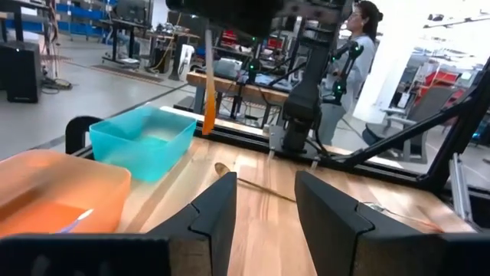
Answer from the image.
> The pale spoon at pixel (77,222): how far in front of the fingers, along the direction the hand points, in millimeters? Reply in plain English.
I'd say 75 millimetres.
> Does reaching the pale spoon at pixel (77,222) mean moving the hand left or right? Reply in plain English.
Left, that's it.
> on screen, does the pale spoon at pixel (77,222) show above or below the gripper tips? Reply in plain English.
The pale spoon at pixel (77,222) appears below the gripper tips in the photo.
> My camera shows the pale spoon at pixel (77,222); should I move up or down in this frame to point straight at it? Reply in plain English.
Down from the camera's view.
